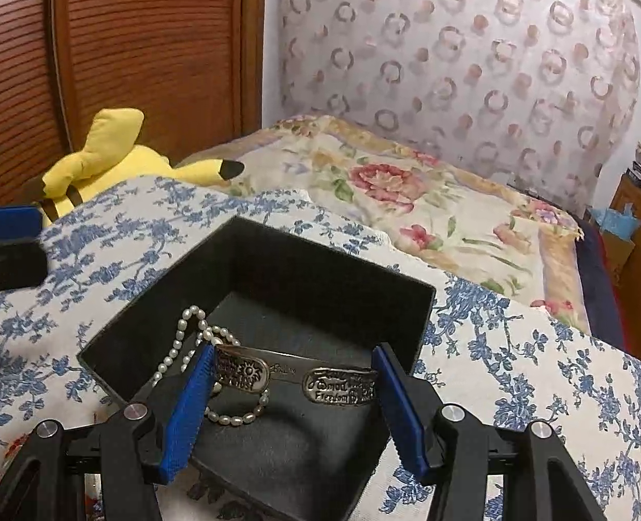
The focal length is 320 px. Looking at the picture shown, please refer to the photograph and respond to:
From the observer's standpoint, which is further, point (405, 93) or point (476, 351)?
point (405, 93)

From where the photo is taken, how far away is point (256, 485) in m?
0.122

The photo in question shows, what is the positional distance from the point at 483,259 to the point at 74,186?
94.5cm

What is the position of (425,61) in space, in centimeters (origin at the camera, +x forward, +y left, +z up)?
(152.4, -63.4, 115.1)

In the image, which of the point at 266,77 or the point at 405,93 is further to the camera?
the point at 266,77

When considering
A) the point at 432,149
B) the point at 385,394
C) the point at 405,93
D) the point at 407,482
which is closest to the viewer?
the point at 385,394

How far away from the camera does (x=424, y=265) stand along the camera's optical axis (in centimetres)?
26.0

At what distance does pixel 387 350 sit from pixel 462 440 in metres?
0.049

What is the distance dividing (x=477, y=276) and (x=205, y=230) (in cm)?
63.3

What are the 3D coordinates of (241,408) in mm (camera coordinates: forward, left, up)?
(153, 41, -79)

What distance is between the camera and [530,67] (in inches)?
48.98

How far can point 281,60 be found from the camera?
1870 millimetres

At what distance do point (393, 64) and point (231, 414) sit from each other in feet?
6.530

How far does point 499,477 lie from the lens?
128 millimetres

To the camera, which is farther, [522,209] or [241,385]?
[522,209]

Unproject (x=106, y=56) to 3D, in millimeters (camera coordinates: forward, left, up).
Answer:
(567, 545, 548)

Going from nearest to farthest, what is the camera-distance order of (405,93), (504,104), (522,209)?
(522,209)
(504,104)
(405,93)

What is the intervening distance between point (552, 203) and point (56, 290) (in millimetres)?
2207

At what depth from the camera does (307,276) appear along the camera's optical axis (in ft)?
0.616

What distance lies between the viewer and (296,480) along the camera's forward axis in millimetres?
127

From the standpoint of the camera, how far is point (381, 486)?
128 millimetres

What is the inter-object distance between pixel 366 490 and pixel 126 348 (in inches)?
5.49

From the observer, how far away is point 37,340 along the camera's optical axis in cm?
15.9
